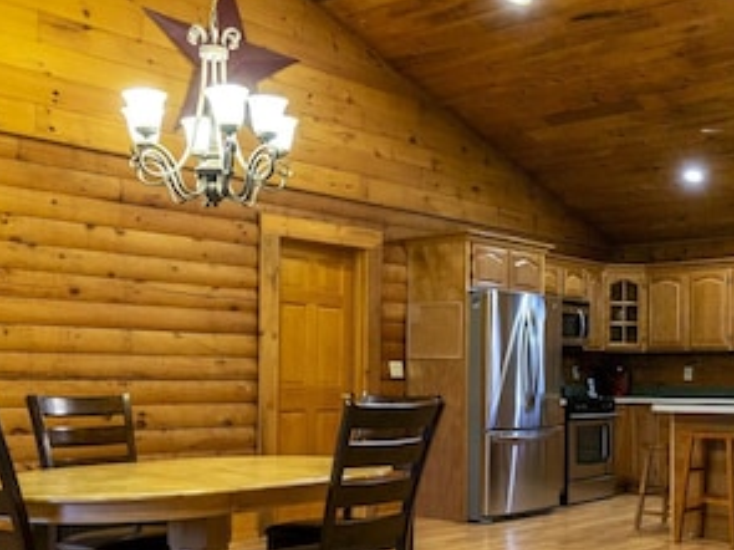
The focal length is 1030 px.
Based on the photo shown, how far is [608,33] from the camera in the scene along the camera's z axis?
6692 millimetres

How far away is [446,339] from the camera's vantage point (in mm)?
7513

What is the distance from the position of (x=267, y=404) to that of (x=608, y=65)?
327 cm

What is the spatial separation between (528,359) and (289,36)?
2.86 metres

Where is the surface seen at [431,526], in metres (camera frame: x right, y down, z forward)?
(0.45, 1.75, 7.13)

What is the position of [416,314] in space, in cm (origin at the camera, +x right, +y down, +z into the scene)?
(38, 30, 772)

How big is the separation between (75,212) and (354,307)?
2200 millimetres

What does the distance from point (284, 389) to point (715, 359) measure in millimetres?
4240

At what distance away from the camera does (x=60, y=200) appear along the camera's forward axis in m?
6.01

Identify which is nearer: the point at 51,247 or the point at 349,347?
the point at 51,247

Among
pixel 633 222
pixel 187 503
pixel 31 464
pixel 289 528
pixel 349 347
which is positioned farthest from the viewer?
pixel 633 222

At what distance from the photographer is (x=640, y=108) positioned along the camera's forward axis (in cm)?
744

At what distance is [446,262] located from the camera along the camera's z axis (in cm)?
751

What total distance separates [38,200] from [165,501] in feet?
10.7

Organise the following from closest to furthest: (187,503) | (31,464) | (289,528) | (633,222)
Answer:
1. (187,503)
2. (289,528)
3. (31,464)
4. (633,222)

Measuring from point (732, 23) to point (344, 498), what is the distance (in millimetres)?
4409

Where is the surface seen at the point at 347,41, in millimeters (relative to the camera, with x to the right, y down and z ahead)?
(-124, -1665, 7490)

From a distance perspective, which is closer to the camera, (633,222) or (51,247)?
(51,247)

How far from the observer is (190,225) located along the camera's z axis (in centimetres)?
658

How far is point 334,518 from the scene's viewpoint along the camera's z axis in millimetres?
3187

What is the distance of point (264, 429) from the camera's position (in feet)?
22.4

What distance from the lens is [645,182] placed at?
28.0ft

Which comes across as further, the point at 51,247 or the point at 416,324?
the point at 416,324
